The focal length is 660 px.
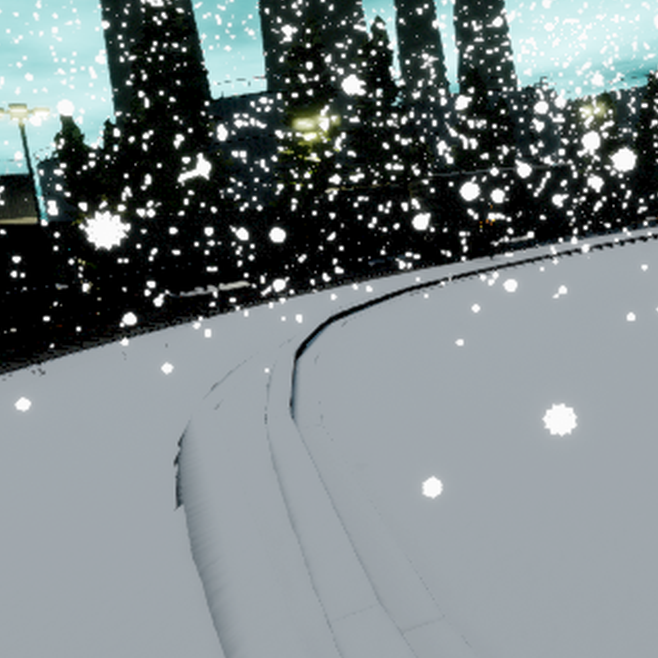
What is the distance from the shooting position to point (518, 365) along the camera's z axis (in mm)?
10807

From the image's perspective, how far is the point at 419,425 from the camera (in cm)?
846

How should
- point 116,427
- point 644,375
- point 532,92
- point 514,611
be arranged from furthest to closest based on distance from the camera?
point 532,92
point 116,427
point 644,375
point 514,611

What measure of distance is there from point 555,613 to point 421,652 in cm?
90

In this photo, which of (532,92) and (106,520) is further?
(532,92)

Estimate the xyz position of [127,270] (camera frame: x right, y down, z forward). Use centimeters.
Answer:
(-874, -267, 3079)

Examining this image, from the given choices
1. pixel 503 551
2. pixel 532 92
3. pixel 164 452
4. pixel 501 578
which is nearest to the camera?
pixel 501 578

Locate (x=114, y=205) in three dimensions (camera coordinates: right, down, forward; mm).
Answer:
(-11953, -7108, 39580)

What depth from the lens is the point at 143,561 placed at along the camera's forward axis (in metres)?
5.34

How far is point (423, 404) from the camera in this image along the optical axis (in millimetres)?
9419

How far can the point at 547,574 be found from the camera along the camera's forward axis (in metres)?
4.51

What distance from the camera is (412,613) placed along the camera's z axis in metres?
4.30

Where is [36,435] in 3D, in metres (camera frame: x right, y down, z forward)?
(-4.15, 1.52, 10.30)

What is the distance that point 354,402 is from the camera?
33.4ft

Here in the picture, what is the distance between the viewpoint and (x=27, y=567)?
566 cm

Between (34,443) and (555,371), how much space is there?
7600 mm

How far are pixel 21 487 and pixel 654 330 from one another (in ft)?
34.2

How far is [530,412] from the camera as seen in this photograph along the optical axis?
8.16m

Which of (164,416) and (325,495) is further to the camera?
(164,416)

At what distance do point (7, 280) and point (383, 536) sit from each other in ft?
77.4

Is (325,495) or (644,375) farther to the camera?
(644,375)

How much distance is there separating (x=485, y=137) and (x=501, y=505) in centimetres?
5187

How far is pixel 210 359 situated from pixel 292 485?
8.99 m
